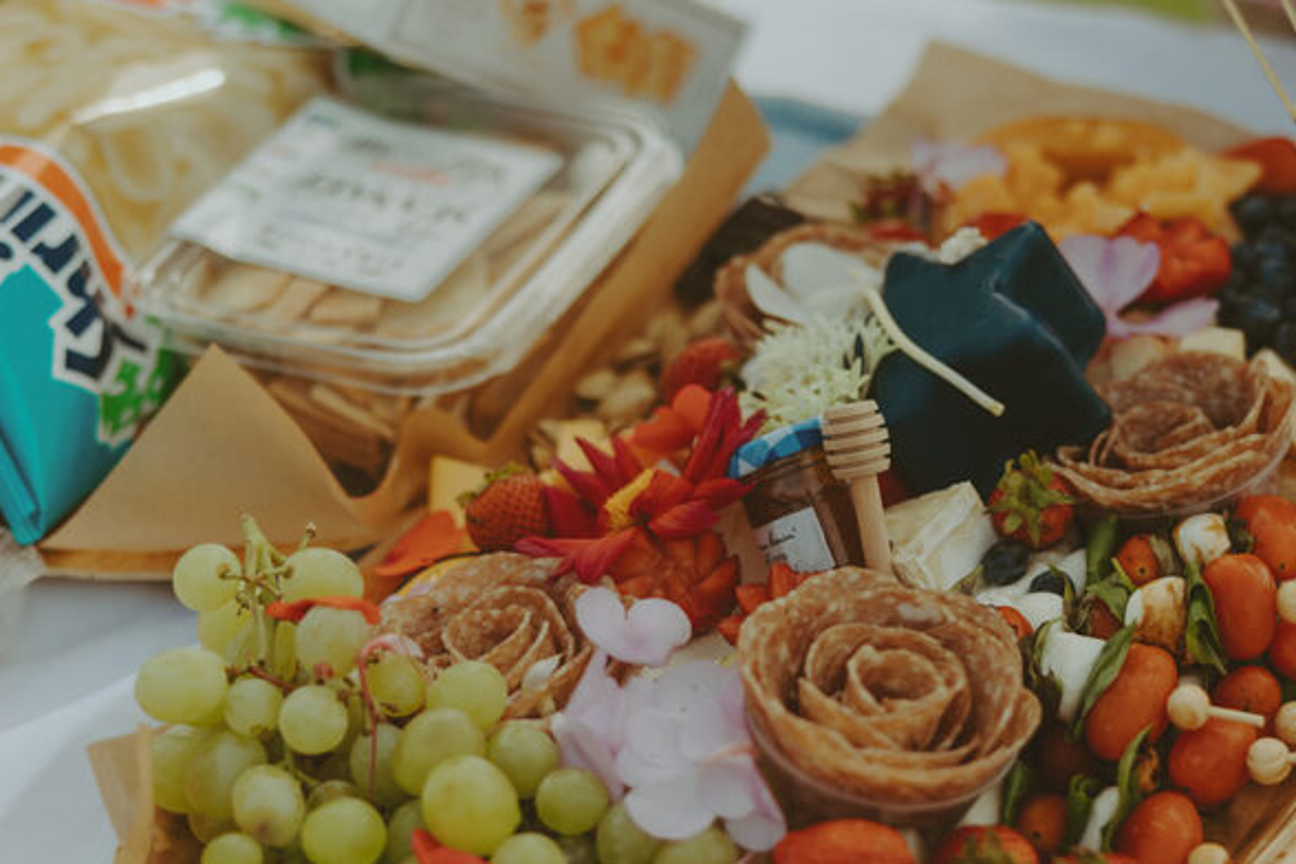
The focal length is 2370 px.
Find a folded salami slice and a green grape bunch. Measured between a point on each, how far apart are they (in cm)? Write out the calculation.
Folded salami slice: at (882, 697), depth ≈ 66.6 cm
Green grape bunch: at (351, 832), depth ≈ 64.4 cm
Difference in the image plane ≈ 14.8 cm
Depth difference = 66.6 - 64.4 = 2.2 cm
Straight-line distance = sqrt(difference in the image plane^2 + depth difference^2) = sqrt(14.8^2 + 2.2^2) = 15.0 cm
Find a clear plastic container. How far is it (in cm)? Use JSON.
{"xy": [366, 276], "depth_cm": 86.1}
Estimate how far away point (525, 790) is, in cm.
67.0
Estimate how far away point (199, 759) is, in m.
0.681
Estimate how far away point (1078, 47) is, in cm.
111.7
